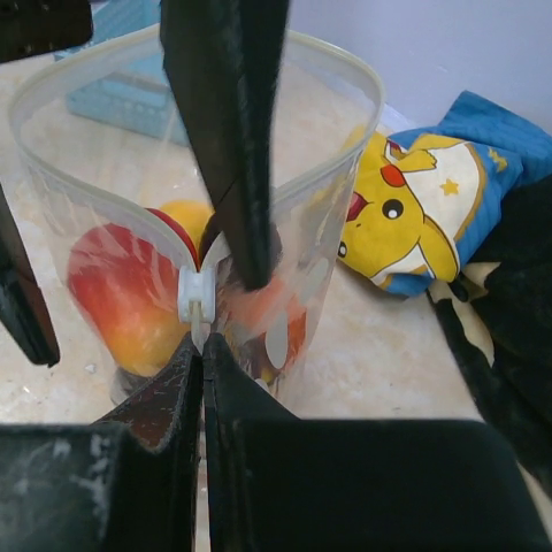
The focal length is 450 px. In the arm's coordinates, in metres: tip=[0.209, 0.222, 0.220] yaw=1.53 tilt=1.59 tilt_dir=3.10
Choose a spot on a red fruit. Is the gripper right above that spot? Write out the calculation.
Red fruit: pixel (122, 284)
Where the gripper would land: (204, 340)
Error right in the image ≈ -0.031 m
Error up in the image ≈ 0.030 m
Image right, in the arm's axes = (cos(yaw), sin(yaw)) = (cos(1.53), sin(1.53)) = (0.041, 0.999)
Image up, in the arm's axes = (-sin(yaw), cos(yaw)) = (-0.999, 0.041)
Move = error right · image right + error up · image up = -0.031 · (0.041, 0.999) + 0.030 · (-0.999, 0.041) = (-0.031, -0.030) m
Goal = tip + move = (0.209, 0.222) + (-0.031, -0.030) = (0.178, 0.192) m
Length of the move = √((-0.031)² + (-0.030)²) = 0.043 m
Lined up (within 0.02 m)? 0.043 ≥ 0.02, so no
